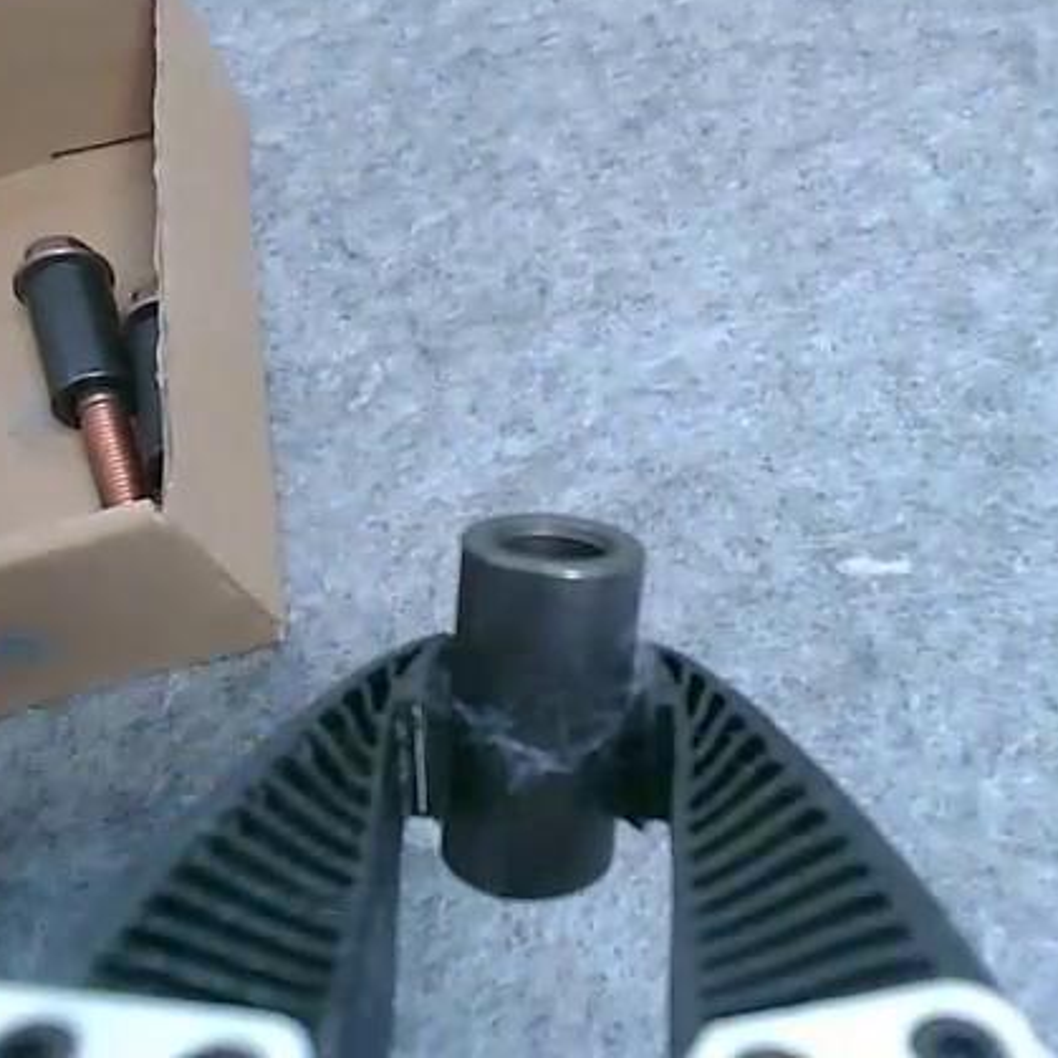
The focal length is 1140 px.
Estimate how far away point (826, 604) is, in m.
0.206
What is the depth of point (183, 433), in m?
0.190
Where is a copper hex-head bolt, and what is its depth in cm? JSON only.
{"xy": [64, 281], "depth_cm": 24.6}
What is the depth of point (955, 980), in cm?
7.9
